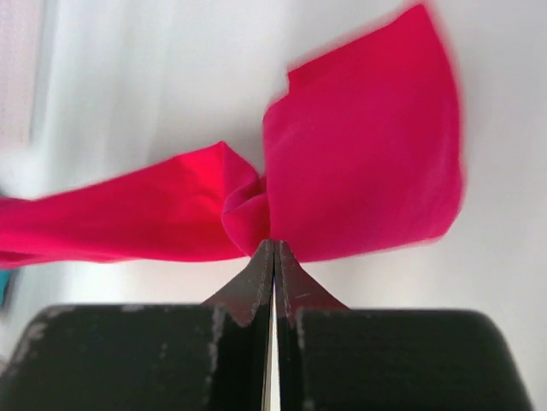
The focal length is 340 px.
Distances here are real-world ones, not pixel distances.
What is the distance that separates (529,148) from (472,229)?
0.086 meters

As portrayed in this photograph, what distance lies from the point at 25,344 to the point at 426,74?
11.80 inches

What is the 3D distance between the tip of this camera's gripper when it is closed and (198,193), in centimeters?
19.4

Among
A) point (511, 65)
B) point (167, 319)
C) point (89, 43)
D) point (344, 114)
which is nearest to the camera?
point (167, 319)

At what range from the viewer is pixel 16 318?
1.807 ft

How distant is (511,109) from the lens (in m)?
0.296

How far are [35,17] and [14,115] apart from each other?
0.475 ft

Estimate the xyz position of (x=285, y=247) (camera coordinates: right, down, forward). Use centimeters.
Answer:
(0.3, 1.5, 13.1)

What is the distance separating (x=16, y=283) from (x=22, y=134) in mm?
243

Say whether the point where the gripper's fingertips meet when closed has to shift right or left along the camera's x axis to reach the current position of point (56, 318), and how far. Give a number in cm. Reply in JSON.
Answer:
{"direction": "left", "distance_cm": 2.1}

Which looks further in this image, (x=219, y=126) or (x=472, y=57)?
(x=219, y=126)

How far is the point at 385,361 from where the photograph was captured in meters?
0.030

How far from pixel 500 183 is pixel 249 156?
0.827ft

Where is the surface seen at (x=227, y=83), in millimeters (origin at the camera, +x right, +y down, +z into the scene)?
(-58, -144, 388)

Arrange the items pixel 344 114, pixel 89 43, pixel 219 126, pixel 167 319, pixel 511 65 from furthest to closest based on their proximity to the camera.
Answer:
pixel 89 43
pixel 219 126
pixel 511 65
pixel 344 114
pixel 167 319

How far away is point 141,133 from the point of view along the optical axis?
0.435 m

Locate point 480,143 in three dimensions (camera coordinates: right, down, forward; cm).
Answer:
(18.8, -5.9, 30.6)

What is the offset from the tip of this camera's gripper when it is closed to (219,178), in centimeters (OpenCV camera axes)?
(-5.4, -4.5, 17.0)

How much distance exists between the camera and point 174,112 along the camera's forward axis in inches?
16.35

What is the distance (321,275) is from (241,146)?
0.563ft

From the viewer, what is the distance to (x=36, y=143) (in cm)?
50.3

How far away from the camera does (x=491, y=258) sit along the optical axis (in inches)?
12.21

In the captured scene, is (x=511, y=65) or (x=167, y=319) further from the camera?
(x=511, y=65)

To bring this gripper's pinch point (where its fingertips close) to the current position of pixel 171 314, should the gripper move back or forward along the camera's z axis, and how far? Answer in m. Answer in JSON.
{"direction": "back", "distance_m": 0.116}

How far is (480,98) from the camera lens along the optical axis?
303 millimetres

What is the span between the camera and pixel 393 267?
341 mm

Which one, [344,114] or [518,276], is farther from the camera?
[518,276]
